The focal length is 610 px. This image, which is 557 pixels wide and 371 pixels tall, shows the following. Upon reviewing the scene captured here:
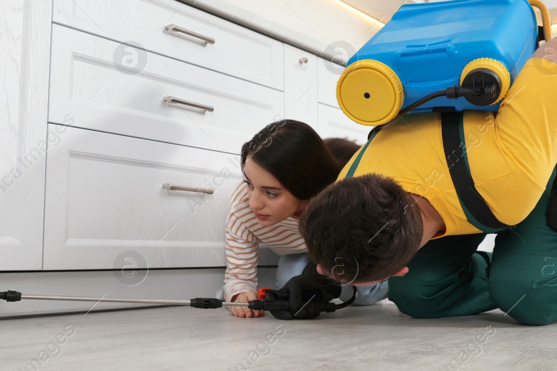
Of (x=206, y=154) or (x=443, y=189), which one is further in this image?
(x=206, y=154)

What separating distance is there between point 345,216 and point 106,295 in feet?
2.34

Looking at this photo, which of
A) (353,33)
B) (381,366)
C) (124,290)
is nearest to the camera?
(381,366)

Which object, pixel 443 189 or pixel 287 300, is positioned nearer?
pixel 443 189

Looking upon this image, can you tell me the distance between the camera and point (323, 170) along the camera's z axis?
4.66 ft

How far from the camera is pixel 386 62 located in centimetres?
101

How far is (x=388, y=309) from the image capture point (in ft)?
5.24

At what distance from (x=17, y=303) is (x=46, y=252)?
0.39 feet

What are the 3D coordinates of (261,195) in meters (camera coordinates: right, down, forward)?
(-0.04, 0.02, 1.40)

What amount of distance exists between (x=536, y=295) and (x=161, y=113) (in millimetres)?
934

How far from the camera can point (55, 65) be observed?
132 centimetres

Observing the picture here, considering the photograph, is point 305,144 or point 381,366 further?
point 305,144

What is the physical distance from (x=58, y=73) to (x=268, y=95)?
714 mm

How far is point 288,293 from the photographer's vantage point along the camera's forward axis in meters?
1.33

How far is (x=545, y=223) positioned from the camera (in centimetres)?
124

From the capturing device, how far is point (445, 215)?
1.07 m

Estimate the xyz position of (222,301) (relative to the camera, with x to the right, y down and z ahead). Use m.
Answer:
(-0.12, 0.26, 1.35)

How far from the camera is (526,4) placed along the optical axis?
115 centimetres

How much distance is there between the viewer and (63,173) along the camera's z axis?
1.32 m

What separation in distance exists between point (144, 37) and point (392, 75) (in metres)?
0.75

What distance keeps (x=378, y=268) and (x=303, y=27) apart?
2.13m

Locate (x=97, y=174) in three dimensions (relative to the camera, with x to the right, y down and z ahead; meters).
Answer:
(-0.42, -0.03, 1.39)

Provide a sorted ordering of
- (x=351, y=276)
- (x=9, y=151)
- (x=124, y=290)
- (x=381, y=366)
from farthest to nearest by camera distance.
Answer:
(x=124, y=290) → (x=9, y=151) → (x=351, y=276) → (x=381, y=366)
